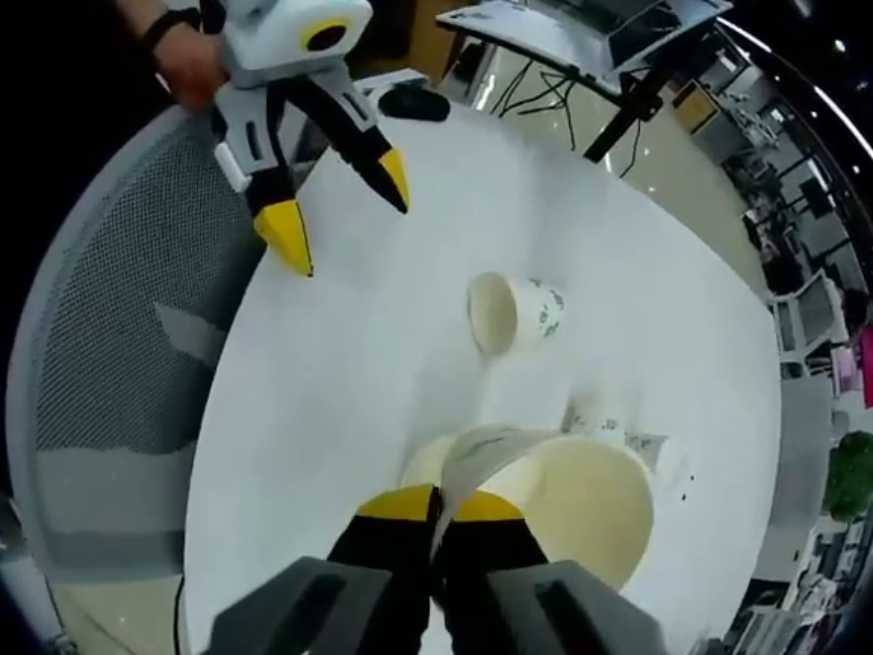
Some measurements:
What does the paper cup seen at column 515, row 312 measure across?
5.6 centimeters

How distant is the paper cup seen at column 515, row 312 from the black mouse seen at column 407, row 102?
33.2 centimeters

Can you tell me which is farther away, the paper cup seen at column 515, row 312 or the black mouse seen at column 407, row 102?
The black mouse

